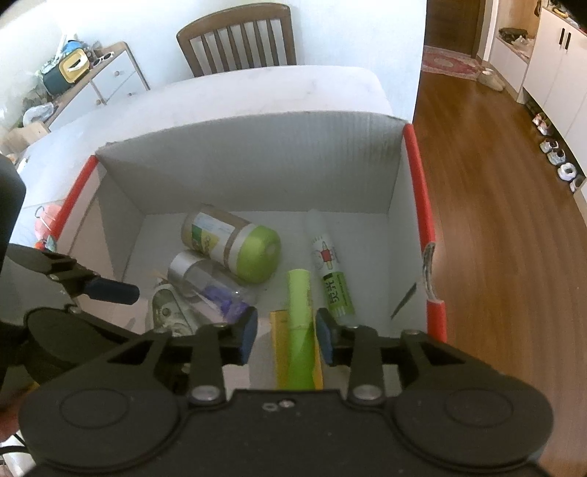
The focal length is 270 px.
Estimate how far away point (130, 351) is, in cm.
7.3
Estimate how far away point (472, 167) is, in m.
1.15
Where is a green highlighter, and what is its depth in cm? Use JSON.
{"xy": [301, 323], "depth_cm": 13.7}
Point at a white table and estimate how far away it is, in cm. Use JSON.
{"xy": [257, 92], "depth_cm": 37.8}
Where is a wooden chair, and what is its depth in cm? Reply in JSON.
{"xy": [239, 44], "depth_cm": 86.3}
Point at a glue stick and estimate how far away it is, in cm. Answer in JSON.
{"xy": [330, 272], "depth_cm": 20.8}
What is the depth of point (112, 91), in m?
0.83
